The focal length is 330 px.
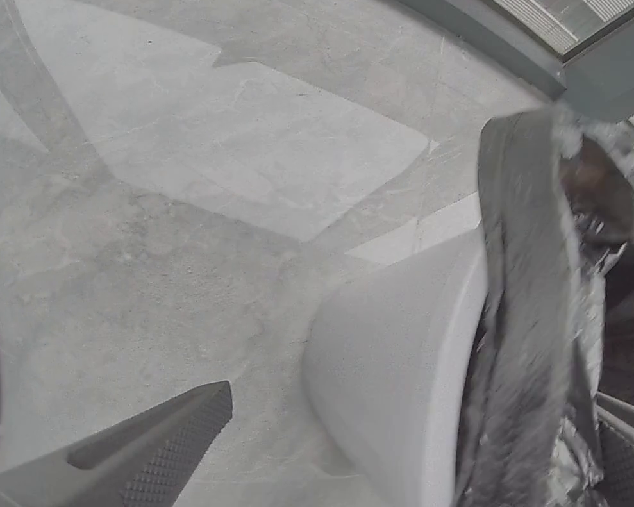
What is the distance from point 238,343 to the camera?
0.298 meters

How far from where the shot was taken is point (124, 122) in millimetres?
296

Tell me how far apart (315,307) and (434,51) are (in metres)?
0.413

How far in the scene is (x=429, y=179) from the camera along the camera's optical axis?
384 mm

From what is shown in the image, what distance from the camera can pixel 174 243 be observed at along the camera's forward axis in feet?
0.970

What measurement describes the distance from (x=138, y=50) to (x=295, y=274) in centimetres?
29.2

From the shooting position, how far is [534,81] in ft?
1.551

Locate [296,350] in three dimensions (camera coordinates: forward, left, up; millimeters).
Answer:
(311, 21, -91)

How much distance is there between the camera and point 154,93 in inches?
12.08

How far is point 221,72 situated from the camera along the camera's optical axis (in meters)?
0.330

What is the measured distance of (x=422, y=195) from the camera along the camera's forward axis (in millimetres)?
377

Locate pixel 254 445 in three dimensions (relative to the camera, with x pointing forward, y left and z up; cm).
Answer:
(28.6, 6.1, -17.4)

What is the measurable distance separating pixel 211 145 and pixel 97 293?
0.560 ft

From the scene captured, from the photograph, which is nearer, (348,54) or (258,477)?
(258,477)

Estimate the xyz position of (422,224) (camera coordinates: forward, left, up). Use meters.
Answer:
(0.371, -0.122, 0.032)

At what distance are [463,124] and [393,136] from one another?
128 millimetres

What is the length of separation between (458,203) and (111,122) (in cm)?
40.0

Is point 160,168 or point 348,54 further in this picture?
point 348,54

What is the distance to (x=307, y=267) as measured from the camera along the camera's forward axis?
0.326 m

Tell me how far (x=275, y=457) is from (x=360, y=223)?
0.805 feet
